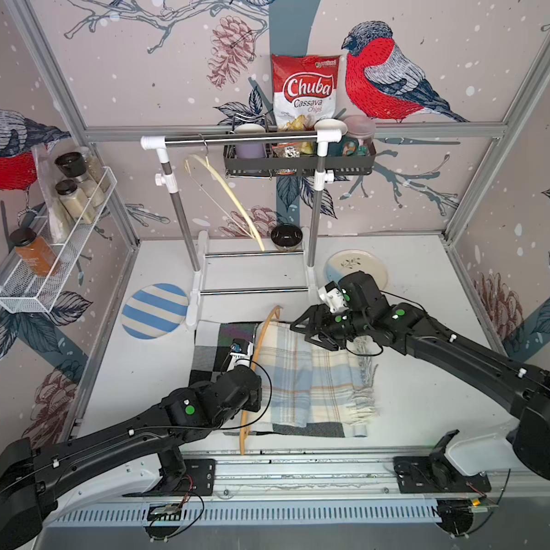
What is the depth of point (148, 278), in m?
1.111
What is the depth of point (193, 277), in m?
1.079
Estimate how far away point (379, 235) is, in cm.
126.7
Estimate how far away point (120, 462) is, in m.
0.490
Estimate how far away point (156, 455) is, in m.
0.640
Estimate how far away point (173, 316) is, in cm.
102.4
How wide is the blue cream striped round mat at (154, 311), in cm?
21.4
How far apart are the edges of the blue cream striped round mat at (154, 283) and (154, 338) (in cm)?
19.3
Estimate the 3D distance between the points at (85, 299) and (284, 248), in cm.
63.5
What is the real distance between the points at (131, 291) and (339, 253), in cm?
71.1
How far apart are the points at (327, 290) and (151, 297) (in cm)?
59.9
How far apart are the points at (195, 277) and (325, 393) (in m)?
0.535
